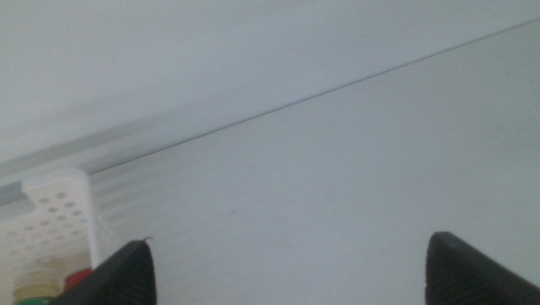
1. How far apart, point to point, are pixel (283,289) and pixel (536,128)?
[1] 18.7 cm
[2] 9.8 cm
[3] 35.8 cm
3
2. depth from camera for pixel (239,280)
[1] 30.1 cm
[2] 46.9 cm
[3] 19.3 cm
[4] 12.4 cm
2
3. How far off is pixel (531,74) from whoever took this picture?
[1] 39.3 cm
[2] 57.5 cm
2
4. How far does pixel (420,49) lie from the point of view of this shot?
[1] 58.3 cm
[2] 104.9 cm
1
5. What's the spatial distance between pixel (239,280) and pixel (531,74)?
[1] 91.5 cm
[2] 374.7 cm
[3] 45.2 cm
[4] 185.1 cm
3
